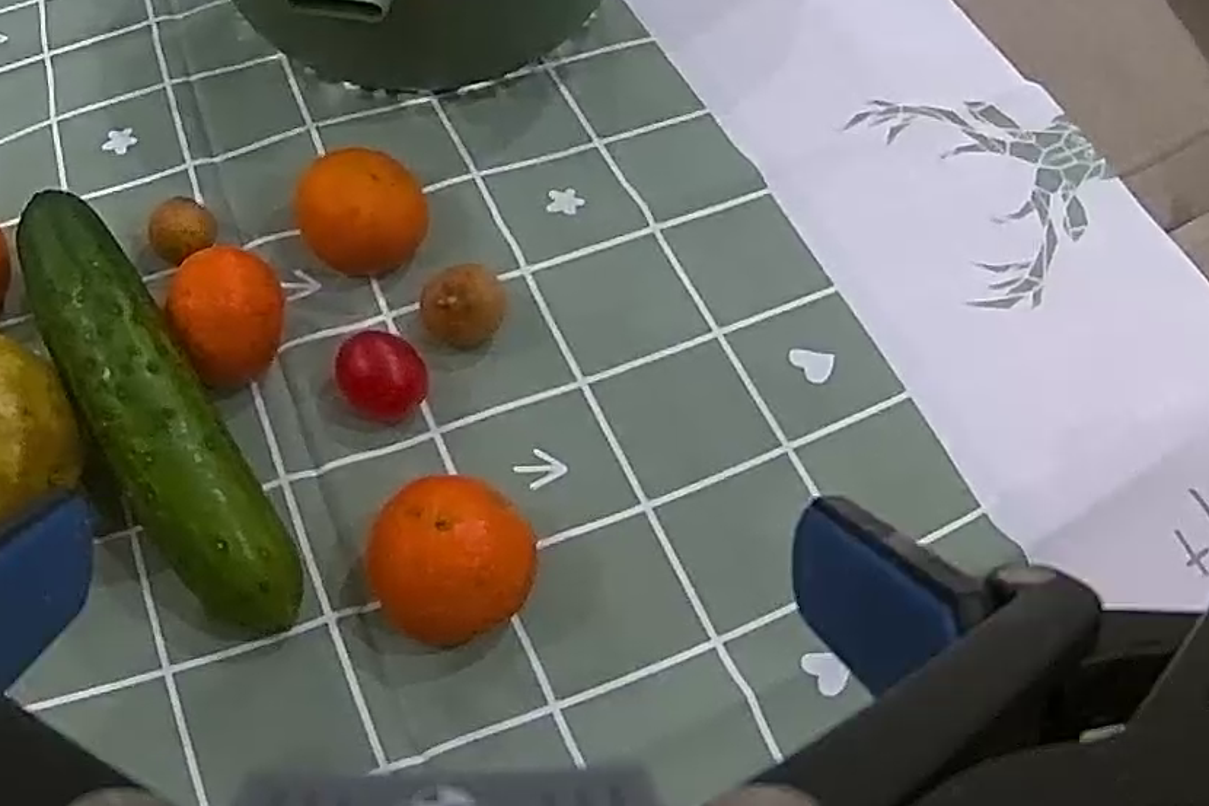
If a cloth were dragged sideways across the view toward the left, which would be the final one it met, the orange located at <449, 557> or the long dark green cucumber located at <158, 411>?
the long dark green cucumber

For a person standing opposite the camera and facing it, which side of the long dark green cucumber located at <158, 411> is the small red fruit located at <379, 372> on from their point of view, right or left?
left

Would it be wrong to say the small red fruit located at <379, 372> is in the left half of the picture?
no

